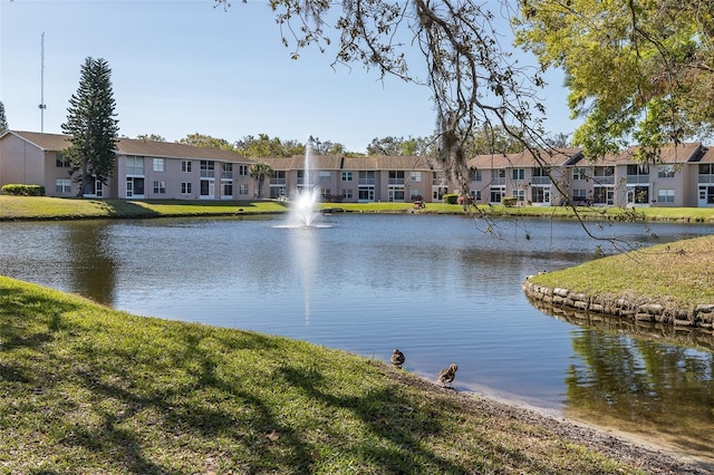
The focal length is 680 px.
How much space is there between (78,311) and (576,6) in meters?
14.7

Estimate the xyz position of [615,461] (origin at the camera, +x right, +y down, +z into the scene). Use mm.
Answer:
(2473, 2142, 6539)

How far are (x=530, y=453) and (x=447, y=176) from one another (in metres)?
3.14

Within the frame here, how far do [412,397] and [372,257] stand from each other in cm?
2189

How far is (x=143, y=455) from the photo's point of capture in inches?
213

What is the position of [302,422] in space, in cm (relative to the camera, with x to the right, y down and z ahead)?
(-50, 170, 630)

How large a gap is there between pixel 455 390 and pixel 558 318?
7192mm

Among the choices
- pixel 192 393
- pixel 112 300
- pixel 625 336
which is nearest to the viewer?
pixel 192 393

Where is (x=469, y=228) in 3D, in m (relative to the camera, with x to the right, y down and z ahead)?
(8.22, -0.69, 50.03)

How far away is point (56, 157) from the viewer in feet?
218

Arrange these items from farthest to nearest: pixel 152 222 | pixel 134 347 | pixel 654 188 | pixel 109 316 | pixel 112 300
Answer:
pixel 654 188
pixel 152 222
pixel 112 300
pixel 109 316
pixel 134 347

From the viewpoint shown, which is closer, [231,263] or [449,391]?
[449,391]

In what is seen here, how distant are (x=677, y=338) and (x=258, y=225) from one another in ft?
128

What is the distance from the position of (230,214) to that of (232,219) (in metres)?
6.39

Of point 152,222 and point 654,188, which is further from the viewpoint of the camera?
point 654,188

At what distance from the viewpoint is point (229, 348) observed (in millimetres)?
8555

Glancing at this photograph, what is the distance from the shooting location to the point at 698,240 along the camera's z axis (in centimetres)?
1997

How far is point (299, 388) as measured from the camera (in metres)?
7.21

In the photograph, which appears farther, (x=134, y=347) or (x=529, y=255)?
(x=529, y=255)

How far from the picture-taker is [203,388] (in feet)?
22.6

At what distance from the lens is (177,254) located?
29109mm

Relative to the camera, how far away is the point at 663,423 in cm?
891

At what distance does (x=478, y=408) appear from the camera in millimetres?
7941
